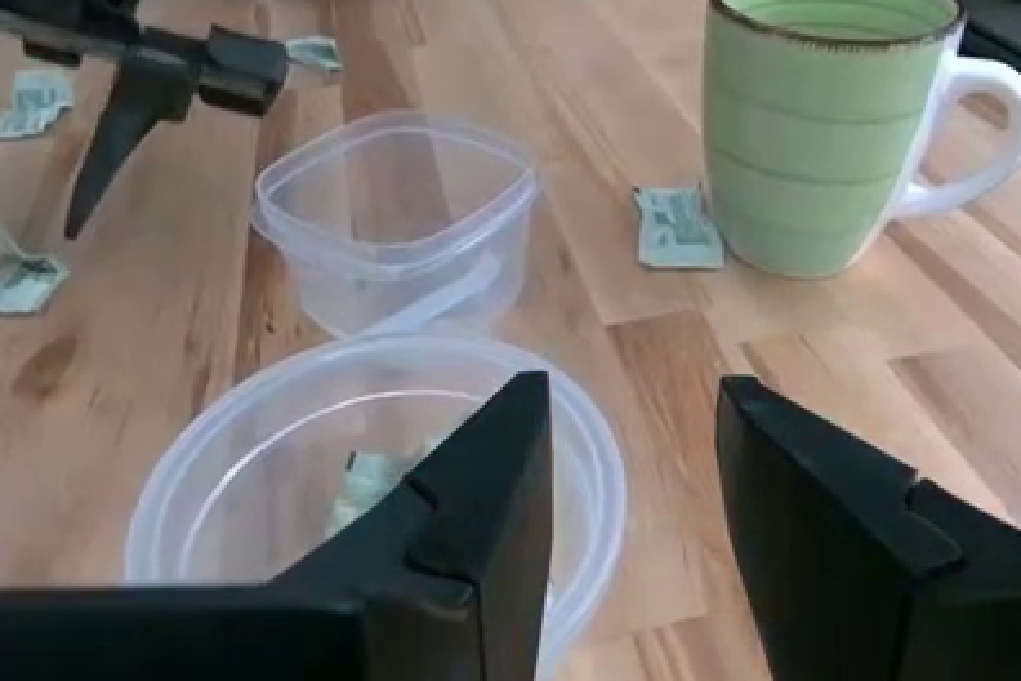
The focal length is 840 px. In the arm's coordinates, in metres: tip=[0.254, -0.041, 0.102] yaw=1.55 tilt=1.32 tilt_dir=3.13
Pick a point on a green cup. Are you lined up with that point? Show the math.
Green cup: pixel (821, 132)
Going straight down, the gripper lands: below the picture
Error right in the picture ~ 0.073 m
Error up in the picture ~ 0.177 m
Picture right, in the arm's axes = (cos(yaw), sin(yaw)) = (cos(1.55), sin(1.55)) = (0.021, 1.000)
Picture up, in the arm's axes = (-sin(yaw), cos(yaw)) = (-1.000, 0.021)
Move = error right * picture right + error up * picture up = 0.073 * (0.021, 1.000) + 0.177 * (-1.000, 0.021) = (-0.175, 0.077) m
Target = tip + move = (0.254, -0.041) + (-0.175, 0.077) = (0.079, 0.036) m
Length of the move = sqrt((-0.175)**2 + 0.077**2) = 0.191 m
Lined up (within 0.02 m)? 0.191 >= 0.02, so no
